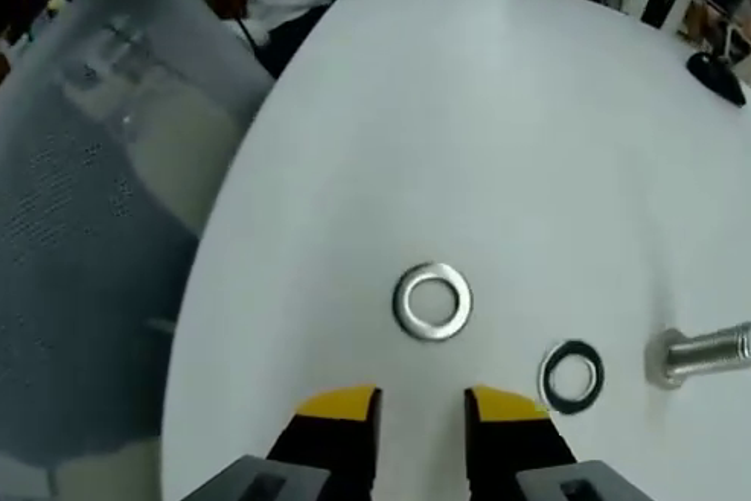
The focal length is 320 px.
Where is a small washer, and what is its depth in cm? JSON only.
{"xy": [575, 347], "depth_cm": 13.2}
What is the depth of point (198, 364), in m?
0.133
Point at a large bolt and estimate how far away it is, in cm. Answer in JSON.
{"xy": [677, 355], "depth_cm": 11.0}
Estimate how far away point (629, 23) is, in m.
0.257
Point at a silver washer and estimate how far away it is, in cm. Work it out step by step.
Position in the image: (428, 271)
Edge pixels: (393, 301), (471, 301)
Apparent size = 471 - 393 = 78 px
Physical size ≈ 3.5 cm
Distance from the camera = focal length · physical size / apparent size = 320 · 3.5 / 78 = 14.4 cm
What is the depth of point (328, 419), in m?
0.079
